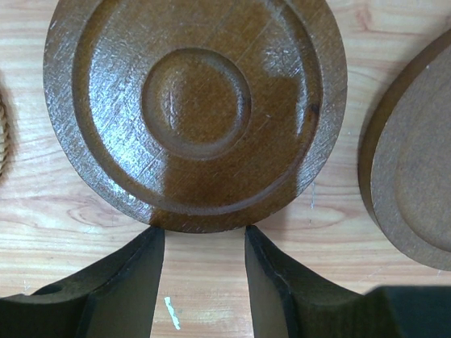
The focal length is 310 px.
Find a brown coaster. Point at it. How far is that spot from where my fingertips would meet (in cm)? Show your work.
Where the fingertips would meet: pixel (203, 232), depth: about 14.9 cm
Brown coaster: pixel (197, 110), depth: about 11.7 cm
Ahead = object depth - fingertip depth = 11.7 - 14.9 = -3.2 cm
Right of the fingertips: about -0.1 cm
Down from the fingertips: about -5.0 cm
Straight-line distance = sqrt(ahead^2 + right^2 + down^2) = sqrt((-3.2)^2 + (-0.1)^2 + (-5.0)^2) = 5.9 cm
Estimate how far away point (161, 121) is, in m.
0.12
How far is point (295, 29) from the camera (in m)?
0.10
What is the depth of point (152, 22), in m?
0.10
